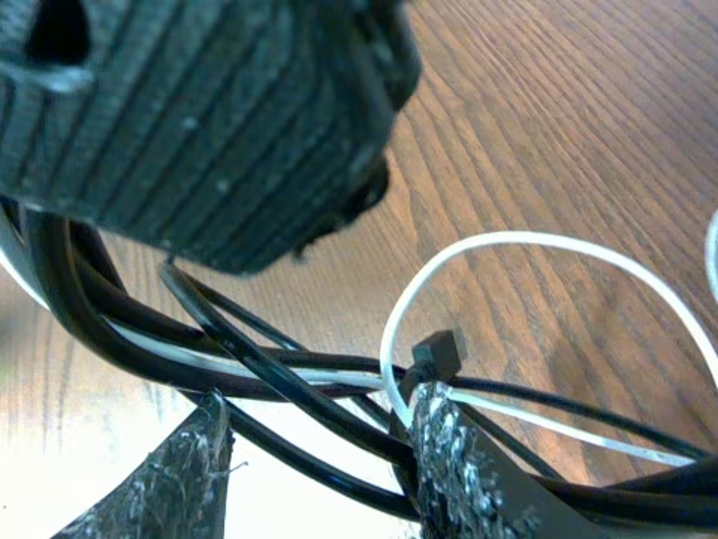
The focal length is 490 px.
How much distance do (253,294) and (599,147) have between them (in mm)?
208

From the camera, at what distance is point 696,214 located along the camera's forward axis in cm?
24.0

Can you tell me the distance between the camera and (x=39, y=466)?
11.45 inches

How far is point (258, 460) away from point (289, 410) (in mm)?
31

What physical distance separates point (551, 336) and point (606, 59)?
16.5 centimetres

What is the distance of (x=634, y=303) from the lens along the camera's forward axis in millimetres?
233

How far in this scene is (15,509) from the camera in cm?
28.3

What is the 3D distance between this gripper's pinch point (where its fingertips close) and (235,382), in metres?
0.019

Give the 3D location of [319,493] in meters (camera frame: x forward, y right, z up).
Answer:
(0.238, -0.020, -0.110)

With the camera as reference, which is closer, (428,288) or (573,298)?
(573,298)

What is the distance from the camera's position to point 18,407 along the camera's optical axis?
314mm

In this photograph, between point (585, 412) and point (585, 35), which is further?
point (585, 35)

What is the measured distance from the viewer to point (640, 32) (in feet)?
0.942

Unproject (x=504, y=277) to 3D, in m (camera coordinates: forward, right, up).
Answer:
(0.254, 0.073, -0.004)

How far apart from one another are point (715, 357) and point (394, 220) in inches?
6.25

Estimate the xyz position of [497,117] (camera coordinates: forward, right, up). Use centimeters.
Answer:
(29.2, 8.0, 8.9)

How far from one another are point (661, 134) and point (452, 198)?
10.7 centimetres

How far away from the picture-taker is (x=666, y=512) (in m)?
0.078

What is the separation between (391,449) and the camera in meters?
0.096

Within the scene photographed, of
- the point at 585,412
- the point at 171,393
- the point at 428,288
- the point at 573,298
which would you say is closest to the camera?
the point at 585,412

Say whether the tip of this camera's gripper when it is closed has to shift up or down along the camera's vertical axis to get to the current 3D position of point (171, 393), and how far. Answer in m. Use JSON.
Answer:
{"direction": "down", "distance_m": 0.041}

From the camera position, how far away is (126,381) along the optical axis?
297mm

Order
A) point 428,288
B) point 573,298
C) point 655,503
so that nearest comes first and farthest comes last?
point 655,503
point 573,298
point 428,288

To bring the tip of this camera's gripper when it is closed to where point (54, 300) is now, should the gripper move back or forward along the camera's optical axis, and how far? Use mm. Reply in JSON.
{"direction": "back", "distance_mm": 35}

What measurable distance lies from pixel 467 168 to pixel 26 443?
33.2 centimetres

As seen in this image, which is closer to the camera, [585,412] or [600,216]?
[585,412]

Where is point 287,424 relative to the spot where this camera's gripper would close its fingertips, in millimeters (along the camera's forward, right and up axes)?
(162, -28, -48)
